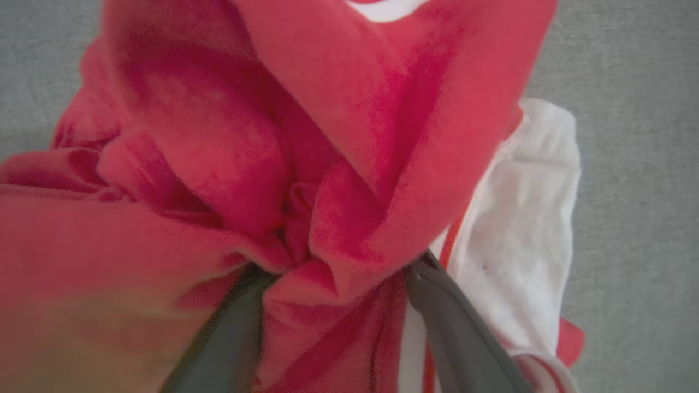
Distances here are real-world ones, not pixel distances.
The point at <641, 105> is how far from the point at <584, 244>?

0.059 meters

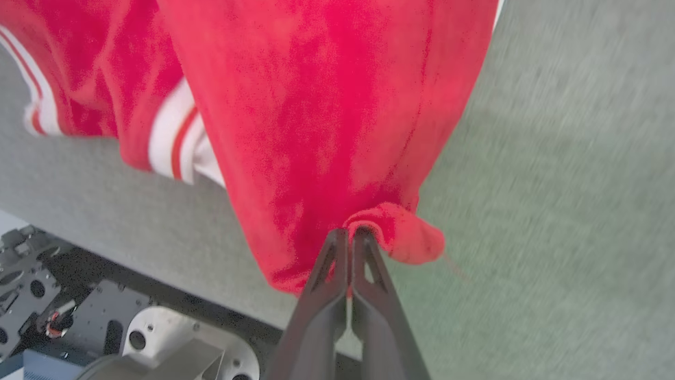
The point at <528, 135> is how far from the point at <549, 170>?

0.014 meters

